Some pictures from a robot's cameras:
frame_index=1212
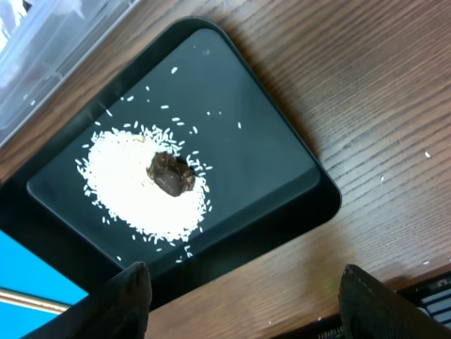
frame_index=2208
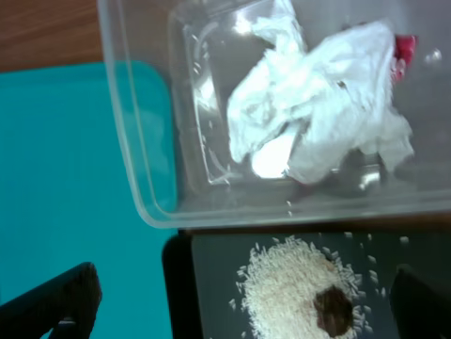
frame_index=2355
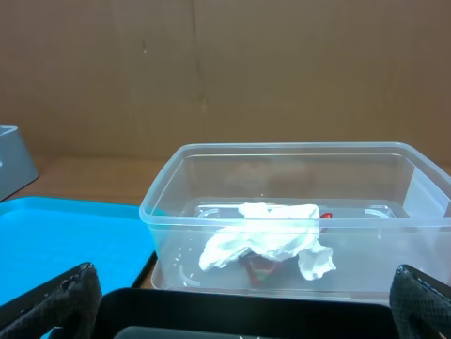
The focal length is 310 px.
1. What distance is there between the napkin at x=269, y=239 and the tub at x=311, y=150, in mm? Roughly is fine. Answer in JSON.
{"answer_mm": 186}
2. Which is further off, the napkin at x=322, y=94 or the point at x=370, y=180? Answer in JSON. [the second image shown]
{"answer": "point at x=370, y=180"}
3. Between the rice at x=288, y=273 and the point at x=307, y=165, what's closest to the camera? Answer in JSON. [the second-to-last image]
{"answer": "point at x=307, y=165"}
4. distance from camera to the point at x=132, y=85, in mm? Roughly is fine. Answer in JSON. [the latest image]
{"answer_mm": 618}
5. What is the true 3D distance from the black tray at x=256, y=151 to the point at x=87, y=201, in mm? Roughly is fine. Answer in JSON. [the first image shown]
{"answer_mm": 177}
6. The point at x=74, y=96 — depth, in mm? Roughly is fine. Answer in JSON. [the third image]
{"answer_mm": 653}
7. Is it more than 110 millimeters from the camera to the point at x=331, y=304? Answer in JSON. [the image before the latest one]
{"answer": true}
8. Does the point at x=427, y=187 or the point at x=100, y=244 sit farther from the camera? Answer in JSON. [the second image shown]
{"answer": "point at x=100, y=244"}
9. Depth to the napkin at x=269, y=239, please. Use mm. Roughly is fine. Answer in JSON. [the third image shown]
{"answer_mm": 279}
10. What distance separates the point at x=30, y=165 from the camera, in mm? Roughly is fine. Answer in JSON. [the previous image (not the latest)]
{"answer_mm": 395}
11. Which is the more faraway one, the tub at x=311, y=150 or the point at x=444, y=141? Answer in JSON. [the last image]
{"answer": "point at x=444, y=141"}
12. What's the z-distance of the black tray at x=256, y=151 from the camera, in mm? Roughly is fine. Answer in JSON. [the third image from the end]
{"answer_mm": 266}
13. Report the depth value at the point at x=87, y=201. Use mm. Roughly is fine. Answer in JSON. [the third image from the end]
{"answer_mm": 313}
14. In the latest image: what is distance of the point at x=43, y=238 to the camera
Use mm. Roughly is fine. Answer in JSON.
{"answer_mm": 440}
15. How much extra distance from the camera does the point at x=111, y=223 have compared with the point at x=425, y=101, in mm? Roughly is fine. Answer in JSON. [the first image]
{"answer_mm": 94}
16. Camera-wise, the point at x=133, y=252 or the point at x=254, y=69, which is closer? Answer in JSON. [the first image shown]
{"answer": "point at x=254, y=69"}
